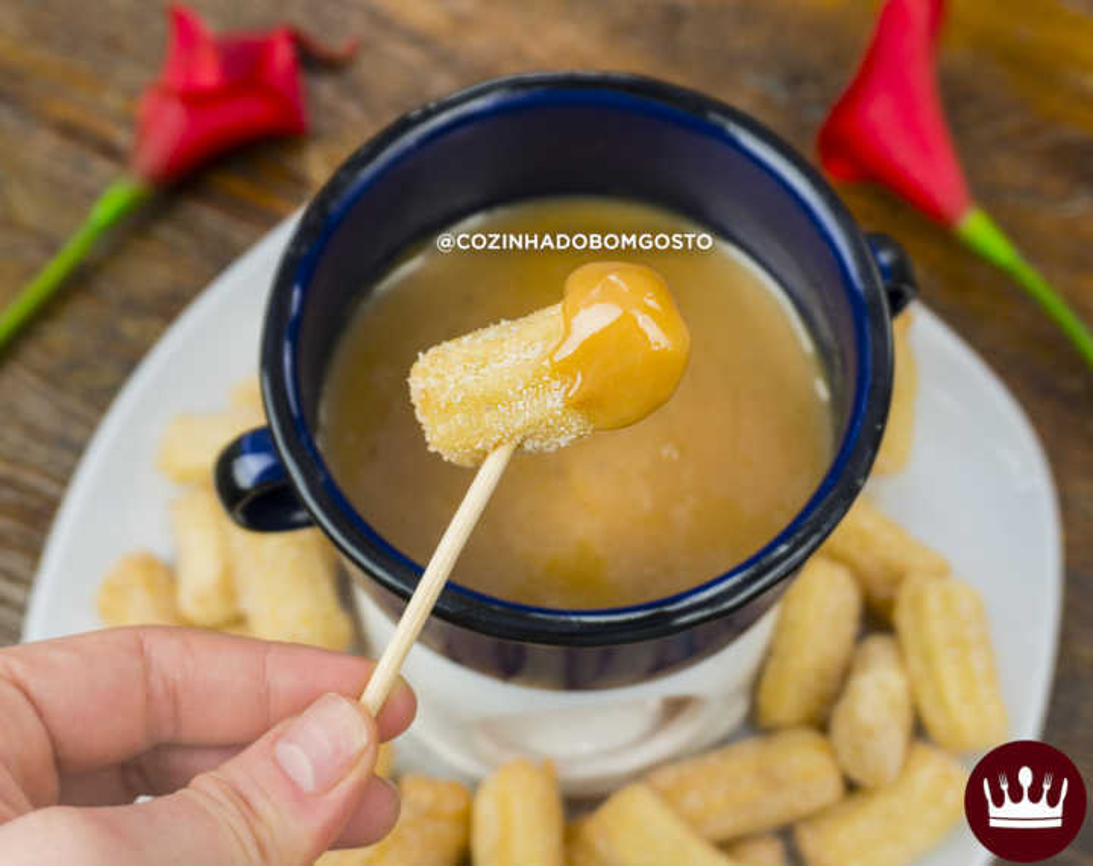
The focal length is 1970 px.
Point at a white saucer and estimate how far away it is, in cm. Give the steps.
Position in the image: (934, 499)
Edge pixels: (91, 445), (1055, 529)
Size in the image = sqrt((1055 - 91)^2 + (529 - 445)^2) = 968 px
Real size ≈ 18.9 cm
Distance from the camera = focal length * real size / size in the image = 1970 * 18.9 / 968 = 38.5 cm
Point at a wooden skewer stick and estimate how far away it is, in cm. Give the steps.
Position in the image: (434, 576)
Edge pixels: (368, 710), (510, 442)
Size in the image = sqrt((510 - 368)^2 + (710 - 442)^2) = 303 px
Real size ≈ 4.4 cm
Distance from the camera = focal length * real size / size in the image = 1970 * 4.4 / 303 = 28.6 cm
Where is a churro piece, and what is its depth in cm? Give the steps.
Position in the image: (556, 368)
Edge pixels: (422, 423), (680, 319)
Size in the image = sqrt((680 - 422)^2 + (423 - 319)^2) = 278 px
Real size ≈ 4.1 cm
Distance from the camera = focal length * real size / size in the image = 1970 * 4.1 / 278 = 29.1 cm
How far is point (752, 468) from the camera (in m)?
0.338
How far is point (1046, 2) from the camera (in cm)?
43.9
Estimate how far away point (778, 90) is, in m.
0.436
